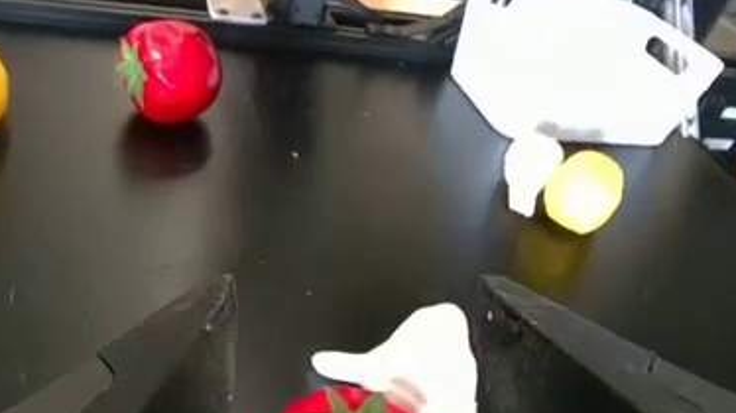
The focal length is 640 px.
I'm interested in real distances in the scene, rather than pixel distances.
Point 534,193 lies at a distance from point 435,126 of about 4 in.
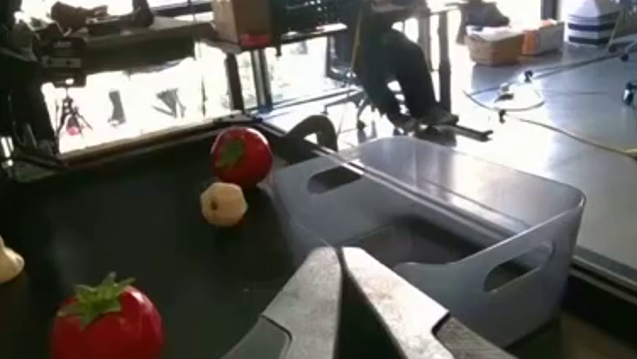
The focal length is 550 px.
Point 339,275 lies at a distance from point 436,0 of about 135 in.
